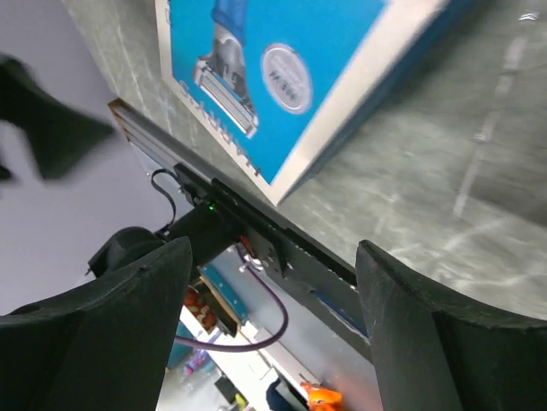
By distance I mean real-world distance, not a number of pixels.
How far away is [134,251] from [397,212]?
274 millimetres

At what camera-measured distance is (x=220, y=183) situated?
0.398m

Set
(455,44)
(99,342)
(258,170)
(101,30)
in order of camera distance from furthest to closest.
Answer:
(101,30) → (258,170) → (455,44) → (99,342)

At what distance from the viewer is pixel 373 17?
0.092 m

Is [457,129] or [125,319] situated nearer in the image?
[125,319]

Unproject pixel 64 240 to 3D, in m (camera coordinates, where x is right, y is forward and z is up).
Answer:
(-0.367, 0.624, -0.062)

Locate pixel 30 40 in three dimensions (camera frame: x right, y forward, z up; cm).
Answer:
(-31.1, 45.6, 21.1)

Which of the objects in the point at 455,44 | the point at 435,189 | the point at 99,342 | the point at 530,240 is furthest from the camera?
the point at 435,189

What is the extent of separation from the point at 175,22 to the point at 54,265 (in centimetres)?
60.6

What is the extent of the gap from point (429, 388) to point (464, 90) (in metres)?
0.100

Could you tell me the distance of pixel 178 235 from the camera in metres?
0.386

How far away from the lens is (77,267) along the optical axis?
0.668m

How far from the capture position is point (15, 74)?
10.03 inches

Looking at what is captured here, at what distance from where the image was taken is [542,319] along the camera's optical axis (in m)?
0.158

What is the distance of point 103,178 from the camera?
0.619m

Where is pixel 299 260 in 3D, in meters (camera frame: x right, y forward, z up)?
(0.025, 0.346, -0.054)

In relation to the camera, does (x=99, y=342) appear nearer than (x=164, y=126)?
Yes

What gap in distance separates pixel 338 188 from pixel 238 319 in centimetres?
59.2

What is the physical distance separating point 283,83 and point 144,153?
486 millimetres

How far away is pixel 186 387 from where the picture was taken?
2.368 meters

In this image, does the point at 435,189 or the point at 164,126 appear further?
the point at 164,126

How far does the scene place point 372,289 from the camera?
119 mm

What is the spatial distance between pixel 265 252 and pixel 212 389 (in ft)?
7.685
